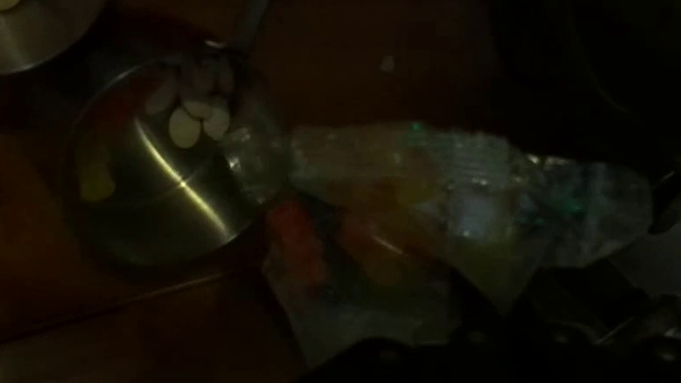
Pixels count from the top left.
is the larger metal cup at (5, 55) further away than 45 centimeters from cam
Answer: No
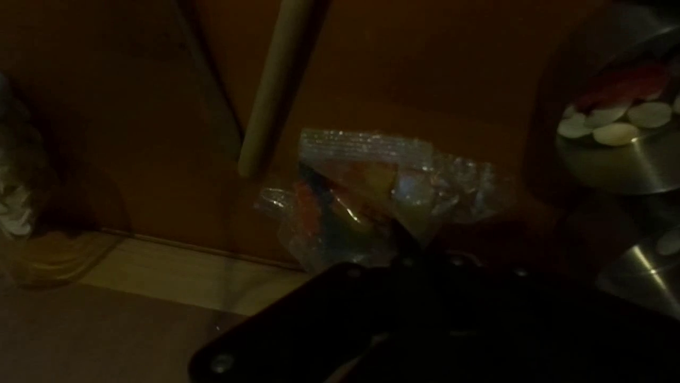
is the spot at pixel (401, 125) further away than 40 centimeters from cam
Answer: No
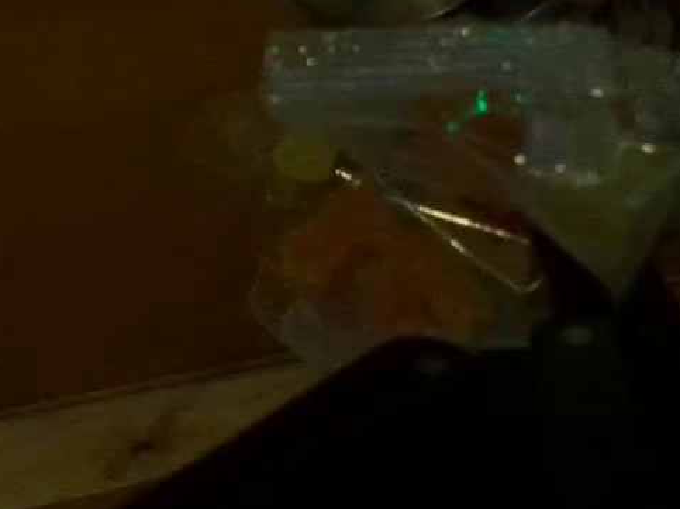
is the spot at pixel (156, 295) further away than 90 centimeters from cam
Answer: No
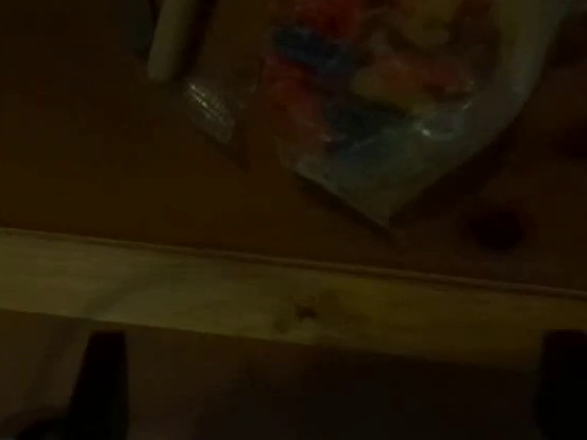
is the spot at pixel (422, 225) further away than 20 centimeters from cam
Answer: Yes
